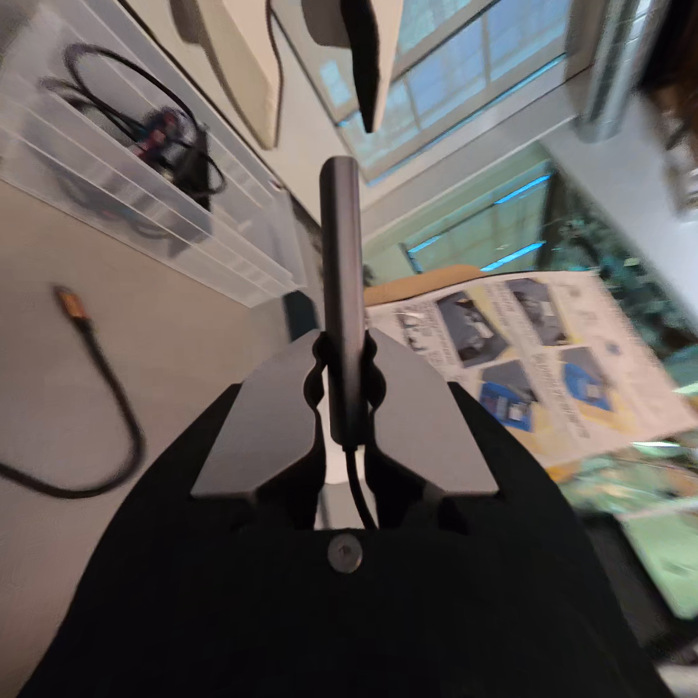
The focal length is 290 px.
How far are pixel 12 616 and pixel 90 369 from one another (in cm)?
15.3

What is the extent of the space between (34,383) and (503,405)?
0.471 meters

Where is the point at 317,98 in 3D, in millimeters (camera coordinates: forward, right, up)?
(2411, -262, 2064)

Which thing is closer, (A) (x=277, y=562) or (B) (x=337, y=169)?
(A) (x=277, y=562)

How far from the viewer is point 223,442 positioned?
0.245 feet

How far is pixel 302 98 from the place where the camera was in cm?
238.5

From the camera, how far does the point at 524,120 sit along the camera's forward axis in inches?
111.54

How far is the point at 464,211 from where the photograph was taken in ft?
13.149

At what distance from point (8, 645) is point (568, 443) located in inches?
19.73

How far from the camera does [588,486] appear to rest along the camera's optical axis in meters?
4.806

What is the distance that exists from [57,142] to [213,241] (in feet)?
0.426

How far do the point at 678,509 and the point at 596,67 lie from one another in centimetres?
376.2

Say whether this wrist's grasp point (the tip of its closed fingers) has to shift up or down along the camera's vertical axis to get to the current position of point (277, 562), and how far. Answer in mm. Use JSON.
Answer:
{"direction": "down", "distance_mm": 42}

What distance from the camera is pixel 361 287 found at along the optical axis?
11.2cm

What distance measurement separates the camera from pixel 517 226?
451.3 centimetres

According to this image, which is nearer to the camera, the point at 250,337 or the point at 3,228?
the point at 3,228

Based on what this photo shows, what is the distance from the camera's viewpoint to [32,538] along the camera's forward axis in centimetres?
17.6

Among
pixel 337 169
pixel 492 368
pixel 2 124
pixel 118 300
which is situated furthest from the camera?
pixel 492 368

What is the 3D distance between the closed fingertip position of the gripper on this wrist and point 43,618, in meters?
0.238

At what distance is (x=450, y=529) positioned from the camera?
6.1cm

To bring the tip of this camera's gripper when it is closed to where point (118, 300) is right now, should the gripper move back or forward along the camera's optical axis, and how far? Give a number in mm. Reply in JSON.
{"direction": "forward", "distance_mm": 135}

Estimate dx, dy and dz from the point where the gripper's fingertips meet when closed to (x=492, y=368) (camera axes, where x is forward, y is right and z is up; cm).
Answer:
(27.1, 20.6, -3.4)

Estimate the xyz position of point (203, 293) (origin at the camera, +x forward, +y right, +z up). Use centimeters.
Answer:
(38.0, -19.0, 7.2)

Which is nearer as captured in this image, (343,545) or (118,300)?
(343,545)

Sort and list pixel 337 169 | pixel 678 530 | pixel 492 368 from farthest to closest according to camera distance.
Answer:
pixel 678 530, pixel 492 368, pixel 337 169

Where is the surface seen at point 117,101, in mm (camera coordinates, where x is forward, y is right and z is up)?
(347, -274, 293)
